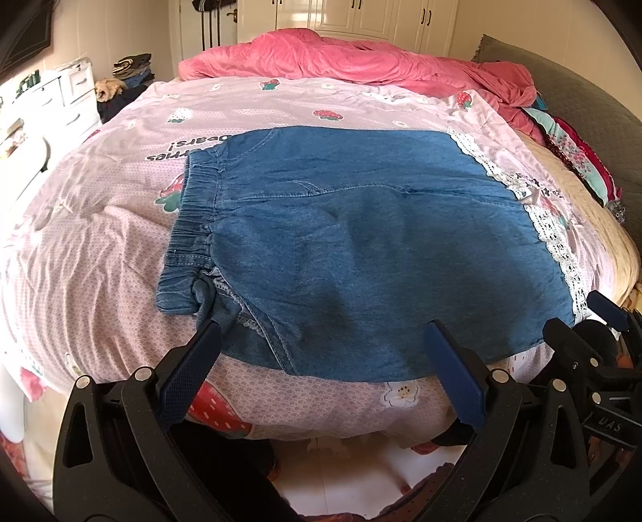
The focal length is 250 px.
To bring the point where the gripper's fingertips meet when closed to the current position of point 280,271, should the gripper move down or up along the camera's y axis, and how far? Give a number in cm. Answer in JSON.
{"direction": "up", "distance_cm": 2.4}

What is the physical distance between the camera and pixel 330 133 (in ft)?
1.076

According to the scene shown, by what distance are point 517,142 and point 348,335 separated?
68.4cm

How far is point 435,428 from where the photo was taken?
0.152 m

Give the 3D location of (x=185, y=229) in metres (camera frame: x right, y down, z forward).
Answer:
(-0.109, -0.021, 0.177)

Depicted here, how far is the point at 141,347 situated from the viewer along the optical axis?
137mm

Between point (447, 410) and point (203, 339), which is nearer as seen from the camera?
point (203, 339)

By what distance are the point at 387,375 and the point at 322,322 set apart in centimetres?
5.6

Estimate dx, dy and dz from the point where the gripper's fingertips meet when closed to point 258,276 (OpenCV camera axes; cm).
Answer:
(-4.1, -2.1, 2.8)

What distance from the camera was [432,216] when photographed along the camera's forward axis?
229mm

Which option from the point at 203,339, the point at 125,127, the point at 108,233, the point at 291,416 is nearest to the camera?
the point at 203,339

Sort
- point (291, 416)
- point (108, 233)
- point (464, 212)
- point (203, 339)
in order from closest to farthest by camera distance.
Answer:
point (203, 339) → point (291, 416) → point (108, 233) → point (464, 212)

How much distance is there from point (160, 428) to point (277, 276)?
12.6 centimetres

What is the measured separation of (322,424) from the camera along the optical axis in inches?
5.67

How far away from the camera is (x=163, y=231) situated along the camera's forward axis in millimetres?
192

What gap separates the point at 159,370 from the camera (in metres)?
0.065

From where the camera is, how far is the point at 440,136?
39.7 cm

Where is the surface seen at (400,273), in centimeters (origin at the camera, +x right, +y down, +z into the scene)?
(6.2, 1.4, 18.5)

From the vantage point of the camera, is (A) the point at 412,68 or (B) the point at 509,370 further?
(A) the point at 412,68

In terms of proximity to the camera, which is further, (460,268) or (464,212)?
(464,212)

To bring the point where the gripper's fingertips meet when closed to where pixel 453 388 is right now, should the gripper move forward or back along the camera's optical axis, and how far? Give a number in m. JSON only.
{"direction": "back", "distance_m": 0.057}

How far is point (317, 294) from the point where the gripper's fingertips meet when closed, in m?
0.034

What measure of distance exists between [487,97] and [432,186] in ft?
3.031

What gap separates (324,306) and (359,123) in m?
0.369

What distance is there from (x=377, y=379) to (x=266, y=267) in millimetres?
106

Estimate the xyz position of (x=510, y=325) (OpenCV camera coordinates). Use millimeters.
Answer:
(170, 63, 165)

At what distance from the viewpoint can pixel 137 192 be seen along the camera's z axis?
9.28 inches
